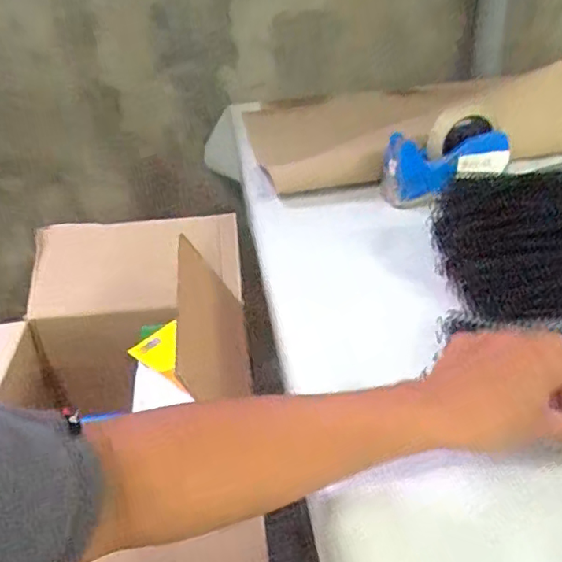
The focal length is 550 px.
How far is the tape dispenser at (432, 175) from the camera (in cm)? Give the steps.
Edges: (382, 174), (510, 144)
Actual span ≈ 16.9 cm
Span in the image = sqrt((510 - 382)^2 + (174 - 144)^2) = 131 px
Distance = focal length * actual span / span in the image = 550 * 16.9 / 131 = 71.0 cm
